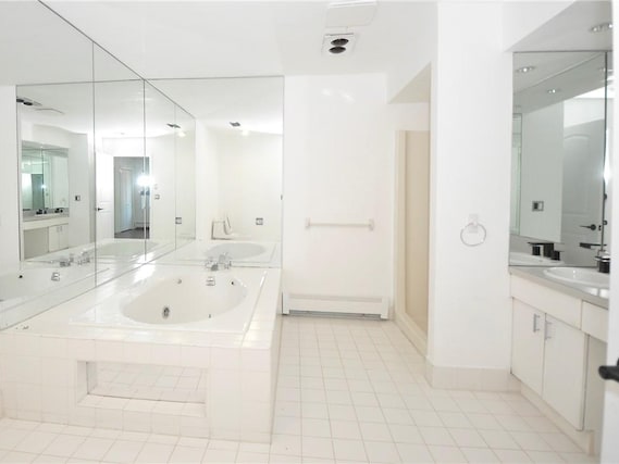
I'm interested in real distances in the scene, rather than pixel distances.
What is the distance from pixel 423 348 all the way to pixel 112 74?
10.7ft

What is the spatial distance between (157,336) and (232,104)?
243 cm

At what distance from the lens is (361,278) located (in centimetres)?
335

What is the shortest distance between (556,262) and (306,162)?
218 cm

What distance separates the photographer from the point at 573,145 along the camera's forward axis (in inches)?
84.3

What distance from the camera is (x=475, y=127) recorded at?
80.3 inches

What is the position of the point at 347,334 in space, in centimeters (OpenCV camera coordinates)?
(34, 93, 296)

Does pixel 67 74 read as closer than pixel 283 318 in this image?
Yes

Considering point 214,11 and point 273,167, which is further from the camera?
point 273,167

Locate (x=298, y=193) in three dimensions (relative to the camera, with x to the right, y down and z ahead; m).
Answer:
(-0.12, -0.39, 3.31)

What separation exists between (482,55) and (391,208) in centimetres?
157

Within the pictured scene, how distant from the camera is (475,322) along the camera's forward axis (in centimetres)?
209

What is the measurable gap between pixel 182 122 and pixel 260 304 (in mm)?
2095

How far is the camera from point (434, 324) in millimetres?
2112

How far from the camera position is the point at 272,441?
1.56m

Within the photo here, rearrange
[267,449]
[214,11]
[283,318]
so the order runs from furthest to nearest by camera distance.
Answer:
1. [283,318]
2. [214,11]
3. [267,449]

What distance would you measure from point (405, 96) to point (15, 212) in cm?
299

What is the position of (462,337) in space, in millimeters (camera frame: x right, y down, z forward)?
(965, 667, 2097)

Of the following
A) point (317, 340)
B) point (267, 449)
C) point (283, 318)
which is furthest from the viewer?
point (283, 318)

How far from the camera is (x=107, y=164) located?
2427 millimetres

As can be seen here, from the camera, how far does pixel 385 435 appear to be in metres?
1.66

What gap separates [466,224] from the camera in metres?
2.07

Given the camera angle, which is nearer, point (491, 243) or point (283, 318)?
point (491, 243)
